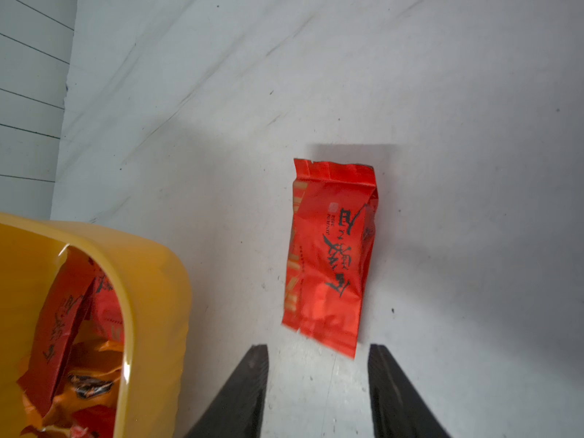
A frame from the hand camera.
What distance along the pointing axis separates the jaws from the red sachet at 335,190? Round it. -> Around 7 centimeters forward.
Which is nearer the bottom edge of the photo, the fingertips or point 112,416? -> Point 112,416 is nearer the bottom of the photo than the fingertips.
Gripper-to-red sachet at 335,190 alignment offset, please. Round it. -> About 1 centimeter to the right and 4 centimeters up.
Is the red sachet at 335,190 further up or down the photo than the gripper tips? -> In the photo, the red sachet at 335,190 appears further up.
